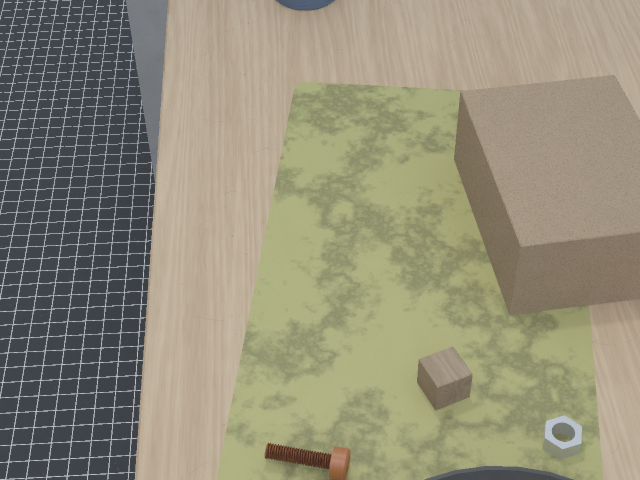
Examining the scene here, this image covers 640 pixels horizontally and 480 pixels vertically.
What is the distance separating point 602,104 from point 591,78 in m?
0.037

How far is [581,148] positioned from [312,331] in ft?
0.874

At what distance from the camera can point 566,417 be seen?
0.811m

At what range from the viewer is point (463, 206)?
98.7cm

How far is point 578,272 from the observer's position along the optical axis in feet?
2.861

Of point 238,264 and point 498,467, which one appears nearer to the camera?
point 498,467

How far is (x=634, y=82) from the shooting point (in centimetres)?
110.9

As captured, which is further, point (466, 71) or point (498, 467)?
point (466, 71)

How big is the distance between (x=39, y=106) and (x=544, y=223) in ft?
5.938

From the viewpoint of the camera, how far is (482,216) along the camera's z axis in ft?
3.106

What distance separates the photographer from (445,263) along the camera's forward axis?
0.938 m

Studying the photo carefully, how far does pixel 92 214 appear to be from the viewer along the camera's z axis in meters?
2.219

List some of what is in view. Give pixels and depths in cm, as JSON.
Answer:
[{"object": "bolt", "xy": [313, 458], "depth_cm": 78.7}, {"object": "block", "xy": [444, 378], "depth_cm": 81.7}]

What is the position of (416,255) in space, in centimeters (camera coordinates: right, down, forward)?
(8.1, 1.3, 94.5)

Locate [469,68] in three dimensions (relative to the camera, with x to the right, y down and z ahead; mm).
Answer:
(151, -173, 1129)

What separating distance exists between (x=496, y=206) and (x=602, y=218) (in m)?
0.085

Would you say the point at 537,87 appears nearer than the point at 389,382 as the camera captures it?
No

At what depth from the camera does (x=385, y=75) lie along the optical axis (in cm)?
112.2
